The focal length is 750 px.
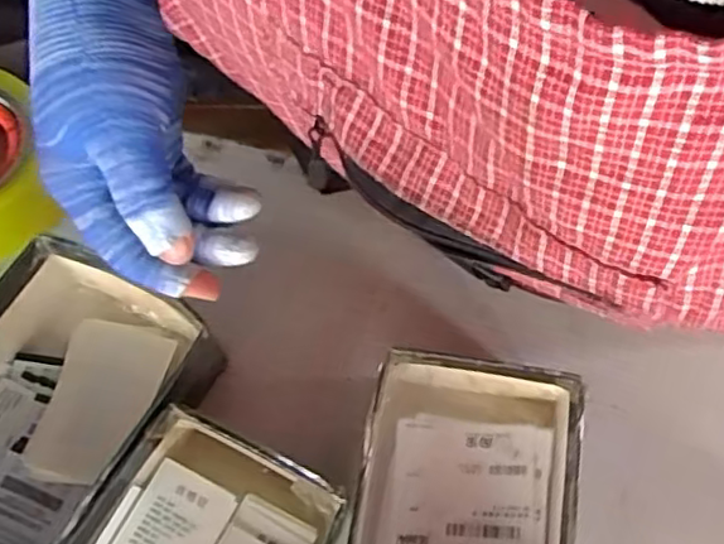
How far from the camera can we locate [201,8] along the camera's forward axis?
0.271 m

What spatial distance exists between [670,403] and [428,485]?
0.149 m

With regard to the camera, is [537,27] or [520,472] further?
[520,472]

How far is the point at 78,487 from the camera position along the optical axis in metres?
0.388

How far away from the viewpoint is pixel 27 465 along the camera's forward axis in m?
0.389

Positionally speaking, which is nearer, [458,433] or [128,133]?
[128,133]

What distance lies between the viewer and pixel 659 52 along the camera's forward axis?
0.149m

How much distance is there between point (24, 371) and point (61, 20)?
0.654ft

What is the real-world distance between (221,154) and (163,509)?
0.226m

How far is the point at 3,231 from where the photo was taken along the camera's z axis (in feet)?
1.437

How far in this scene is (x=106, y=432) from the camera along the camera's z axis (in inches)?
15.81

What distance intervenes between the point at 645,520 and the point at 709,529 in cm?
3.4

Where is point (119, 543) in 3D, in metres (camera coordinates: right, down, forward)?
(-0.119, 0.135, 0.369)

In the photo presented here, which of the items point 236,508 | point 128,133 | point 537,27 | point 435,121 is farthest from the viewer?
point 236,508

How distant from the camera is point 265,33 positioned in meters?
0.255

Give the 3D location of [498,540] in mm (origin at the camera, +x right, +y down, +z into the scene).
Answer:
(73, 142, 383)

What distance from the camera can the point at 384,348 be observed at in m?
0.433

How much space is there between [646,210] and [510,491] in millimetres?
247

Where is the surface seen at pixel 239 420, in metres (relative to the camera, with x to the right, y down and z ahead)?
(-0.068, 0.084, 0.419)

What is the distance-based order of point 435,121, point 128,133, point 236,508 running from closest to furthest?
point 435,121 < point 128,133 < point 236,508

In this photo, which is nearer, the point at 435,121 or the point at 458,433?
the point at 435,121

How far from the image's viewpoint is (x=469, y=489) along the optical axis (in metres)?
0.395

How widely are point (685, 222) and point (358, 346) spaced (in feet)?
0.905
